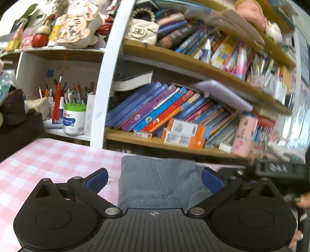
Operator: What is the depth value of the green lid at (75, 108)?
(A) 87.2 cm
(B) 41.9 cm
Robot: (B) 41.9 cm
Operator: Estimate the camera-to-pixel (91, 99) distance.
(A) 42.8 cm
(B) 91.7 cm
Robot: (A) 42.8 cm
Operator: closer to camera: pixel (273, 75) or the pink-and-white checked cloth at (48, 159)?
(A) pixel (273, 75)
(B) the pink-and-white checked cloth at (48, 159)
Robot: (B) the pink-and-white checked cloth at (48, 159)
